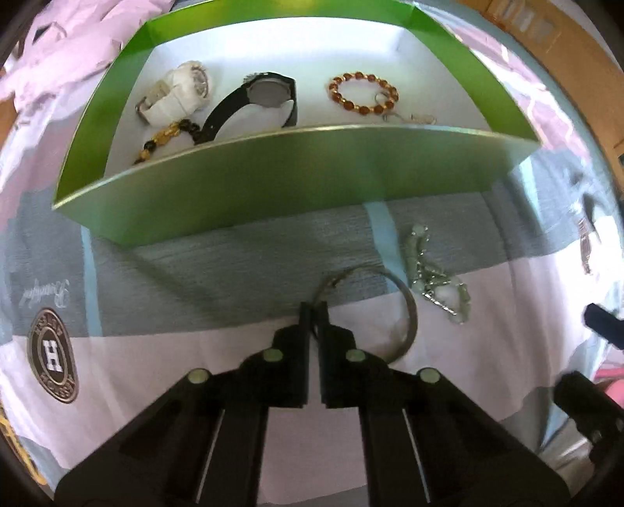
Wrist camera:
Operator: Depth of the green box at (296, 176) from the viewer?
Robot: Close to 9.6 cm.
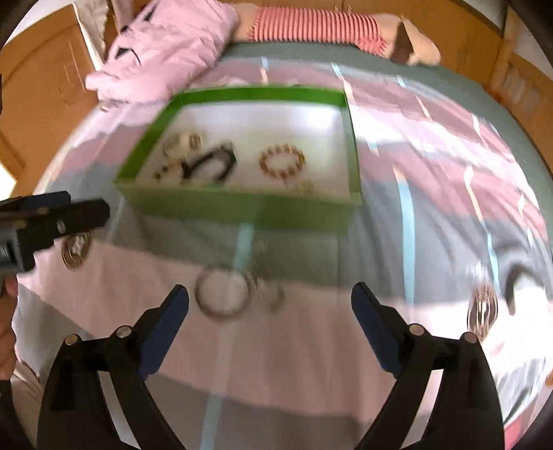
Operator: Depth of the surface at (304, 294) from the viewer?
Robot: Close to 20.9 cm.
